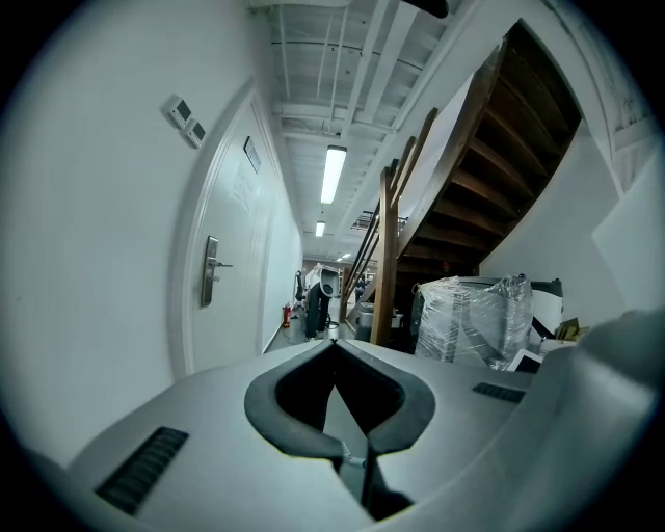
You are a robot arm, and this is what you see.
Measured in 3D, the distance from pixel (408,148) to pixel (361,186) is 1.35 m.
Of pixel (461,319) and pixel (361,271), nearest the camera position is pixel (461,319).
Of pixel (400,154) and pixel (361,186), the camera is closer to pixel (400,154).
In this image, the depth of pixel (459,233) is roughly 1.61 m.
